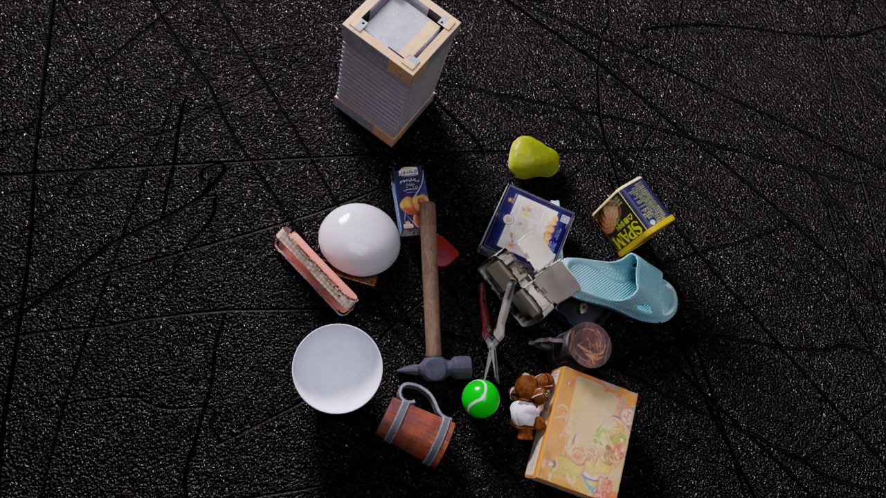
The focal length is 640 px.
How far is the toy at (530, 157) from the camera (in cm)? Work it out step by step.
Endpoints: (507, 158), (559, 158)
Real span ≈ 10.5 cm
Span in pixels = 559 − 507 = 52 px
Depth = focal length × real span ÷ span in pixels = 640 × 10.5 ÷ 52 = 129.2 cm
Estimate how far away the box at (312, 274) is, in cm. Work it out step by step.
Endpoints: (277, 231), (352, 310)
Real span ≈ 18.7 cm
Span in pixels = √((352 − 277)² + (310 − 231)²) = 109 px
Depth = focal length × real span ÷ span in pixels = 640 × 18.7 ÷ 109 = 109.8 cm
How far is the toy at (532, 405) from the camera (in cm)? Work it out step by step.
Endpoints: (527, 373), (527, 440)
Real span ≈ 11.6 cm
Span in pixels = 440 − 373 = 67 px
Depth = focal length × real span ÷ span in pixels = 640 × 11.6 ÷ 67 = 110.8 cm
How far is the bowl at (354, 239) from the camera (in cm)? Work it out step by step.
Endpoints: (318, 239), (400, 239)
Real span ≈ 14.7 cm
Span in pixels = 400 − 318 = 82 px
Depth = focal length × real span ÷ span in pixels = 640 × 14.7 ÷ 82 = 114.7 cm
